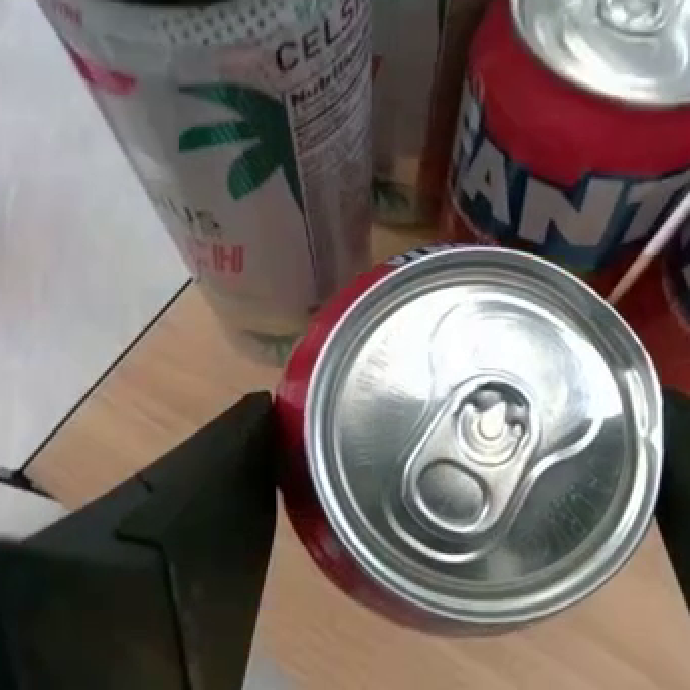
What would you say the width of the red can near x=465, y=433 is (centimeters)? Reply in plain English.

Around 5.5cm across.

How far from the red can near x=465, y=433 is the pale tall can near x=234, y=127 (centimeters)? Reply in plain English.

Best guess: 6.6cm.

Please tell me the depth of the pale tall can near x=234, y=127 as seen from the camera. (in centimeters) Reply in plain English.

I'd say 11.4cm.

